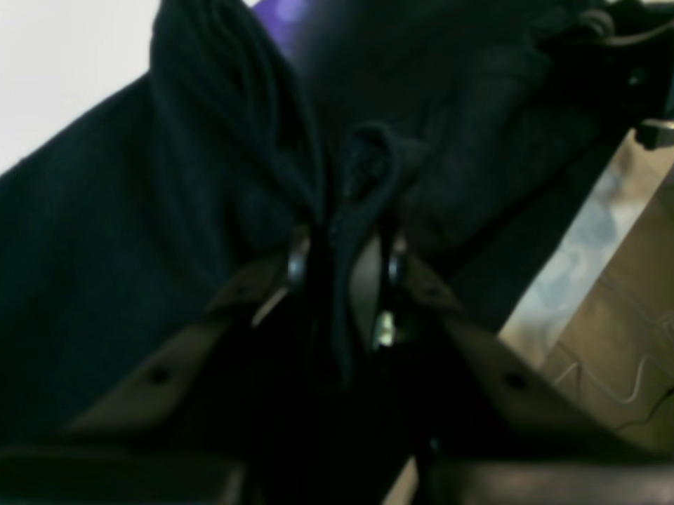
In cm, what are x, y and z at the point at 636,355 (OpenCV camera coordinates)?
(105.1, 36.1, 132.2)

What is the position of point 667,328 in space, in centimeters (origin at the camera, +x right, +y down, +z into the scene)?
(121.5, 28.0, 138.3)

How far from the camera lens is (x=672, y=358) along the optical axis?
1.36 metres

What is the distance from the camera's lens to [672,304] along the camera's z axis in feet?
4.63

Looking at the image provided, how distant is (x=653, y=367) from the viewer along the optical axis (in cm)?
133.1

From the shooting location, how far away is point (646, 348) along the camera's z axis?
1340 mm

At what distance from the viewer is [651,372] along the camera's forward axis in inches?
52.18

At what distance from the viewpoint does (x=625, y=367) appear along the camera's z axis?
1.30 meters

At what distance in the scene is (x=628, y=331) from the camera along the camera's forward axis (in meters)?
1.33

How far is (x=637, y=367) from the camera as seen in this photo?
4.312 feet

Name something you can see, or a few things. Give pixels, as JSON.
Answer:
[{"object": "T-shirt", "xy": [91, 231]}]
